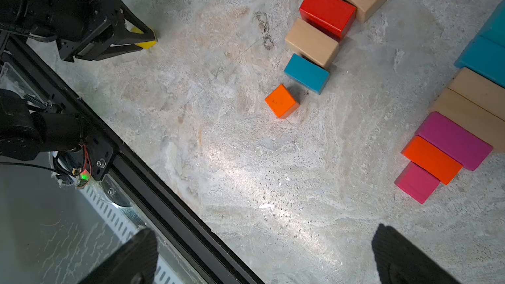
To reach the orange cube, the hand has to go right.
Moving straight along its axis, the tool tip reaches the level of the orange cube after 20.8 centimeters.
